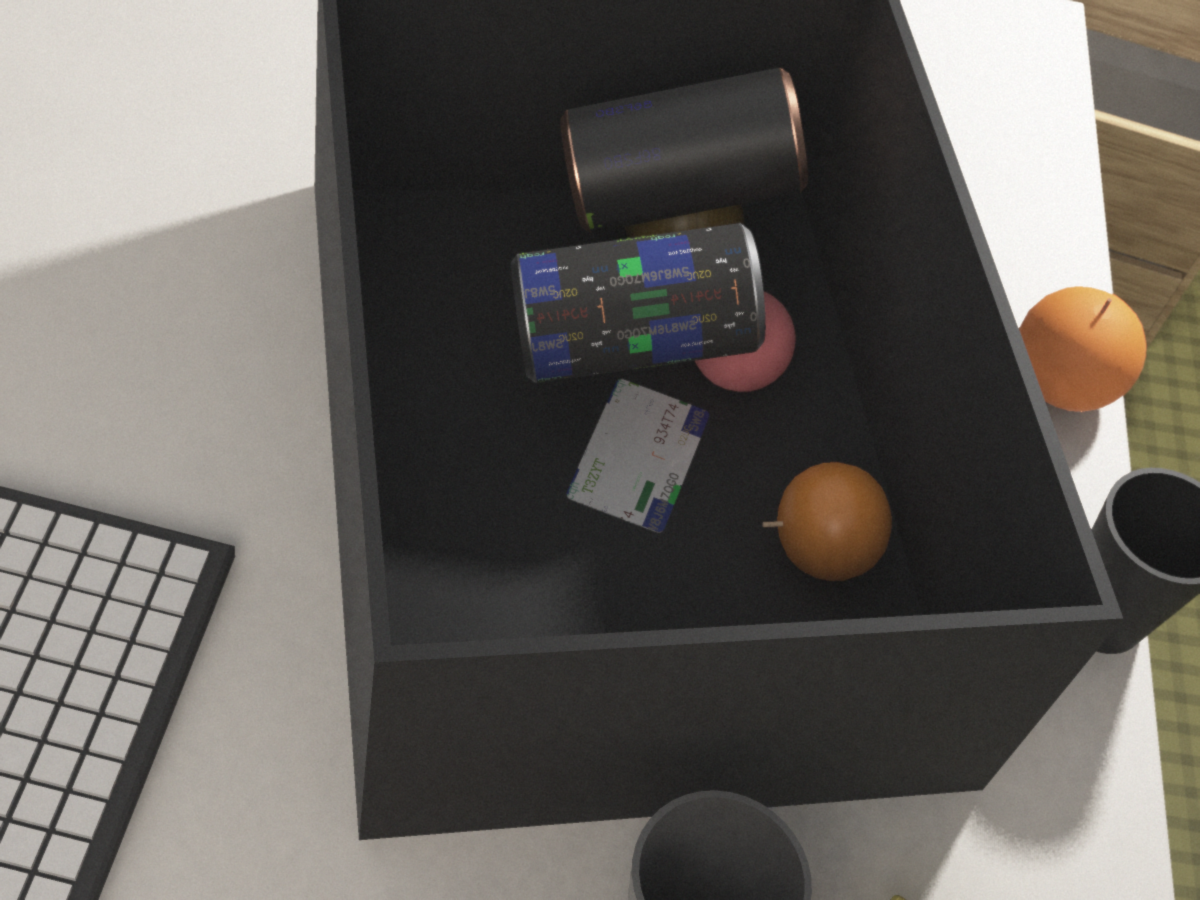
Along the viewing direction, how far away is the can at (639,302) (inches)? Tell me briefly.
32 inches.
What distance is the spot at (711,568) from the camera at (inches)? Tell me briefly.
Estimated at 34 inches.
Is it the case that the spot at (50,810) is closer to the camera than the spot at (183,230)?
yes
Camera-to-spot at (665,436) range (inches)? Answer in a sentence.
I'd say 36 inches.
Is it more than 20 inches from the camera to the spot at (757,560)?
yes
